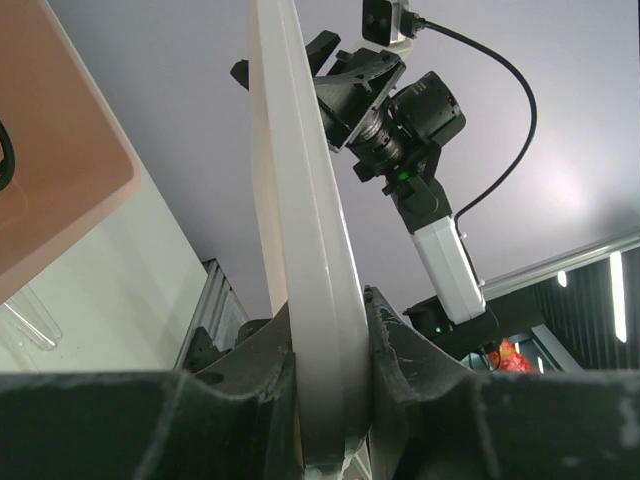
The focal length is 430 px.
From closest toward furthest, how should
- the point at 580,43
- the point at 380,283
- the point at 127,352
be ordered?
the point at 127,352 → the point at 580,43 → the point at 380,283

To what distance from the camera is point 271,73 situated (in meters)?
0.147

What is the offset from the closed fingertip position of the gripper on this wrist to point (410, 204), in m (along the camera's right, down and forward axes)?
(0.096, -0.059, 0.331)

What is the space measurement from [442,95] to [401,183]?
101 millimetres

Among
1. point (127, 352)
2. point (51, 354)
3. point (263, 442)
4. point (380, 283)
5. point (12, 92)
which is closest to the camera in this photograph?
point (263, 442)

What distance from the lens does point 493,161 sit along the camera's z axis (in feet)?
2.822

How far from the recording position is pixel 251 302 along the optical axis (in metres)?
0.972

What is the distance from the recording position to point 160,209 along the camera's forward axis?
2.499 feet

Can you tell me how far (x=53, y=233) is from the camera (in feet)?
0.915

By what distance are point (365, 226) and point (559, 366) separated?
410.0cm

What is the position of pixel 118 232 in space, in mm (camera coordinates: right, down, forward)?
(-279, -11, 610)

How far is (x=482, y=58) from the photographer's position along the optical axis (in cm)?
76.7

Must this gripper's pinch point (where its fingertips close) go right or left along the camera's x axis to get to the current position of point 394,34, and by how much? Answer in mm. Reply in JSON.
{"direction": "right", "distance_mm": 65}

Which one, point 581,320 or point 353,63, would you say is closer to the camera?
point 353,63

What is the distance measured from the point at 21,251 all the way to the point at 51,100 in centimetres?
17.7

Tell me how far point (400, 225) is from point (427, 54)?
0.337 metres

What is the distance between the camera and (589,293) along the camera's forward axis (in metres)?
3.487

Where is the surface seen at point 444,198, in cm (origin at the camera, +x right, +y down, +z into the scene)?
(14.5, -4.8, 49.3)

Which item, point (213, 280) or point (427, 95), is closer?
point (427, 95)

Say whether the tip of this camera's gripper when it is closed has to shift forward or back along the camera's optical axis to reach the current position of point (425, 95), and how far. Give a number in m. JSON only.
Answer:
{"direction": "forward", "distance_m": 0.294}

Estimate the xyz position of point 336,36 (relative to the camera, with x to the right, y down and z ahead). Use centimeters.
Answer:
(1.7, -19.8, 41.7)

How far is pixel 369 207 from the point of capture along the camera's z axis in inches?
34.76

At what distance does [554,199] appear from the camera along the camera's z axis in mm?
903

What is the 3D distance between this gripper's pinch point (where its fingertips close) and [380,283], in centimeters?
83.3

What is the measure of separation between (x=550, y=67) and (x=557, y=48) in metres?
0.033

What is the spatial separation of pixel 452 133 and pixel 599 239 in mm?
708
